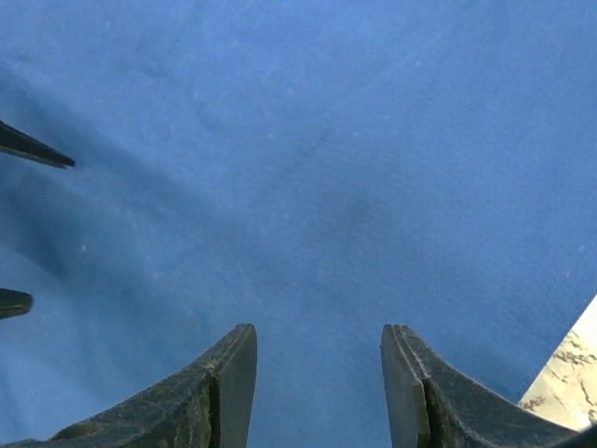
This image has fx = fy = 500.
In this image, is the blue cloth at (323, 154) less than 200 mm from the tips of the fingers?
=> Yes
